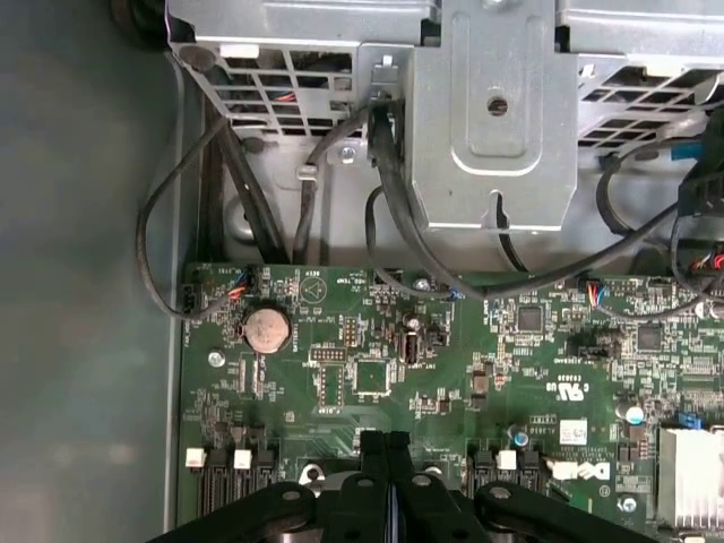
**Question:** Which of point (703, 462) and point (313, 78) is at the front, depth-wise?
**Answer:** point (313, 78)

**Question:** Which of the green motherboard at (372, 375) and point (712, 149) is at the front, depth-wise?
**Answer:** point (712, 149)

**Question:** What depth would a depth sensor at the camera report for point (404, 337)? Report lengths in mm. Leave out the unit.
**Answer:** 197

**Question:** Tell me the distance between the camera and point (703, 225). Report lengths in mm. Leave out the unit.
**Answer:** 224

**Question:** What depth would a depth sensor at the camera report for point (308, 137)? Report lengths in mm. Leave out the unit.
**Answer:** 217

**Question:** How much distance separates the camera from point (218, 148)? Report lengths in mm. Leave out the unit.
**Answer:** 221

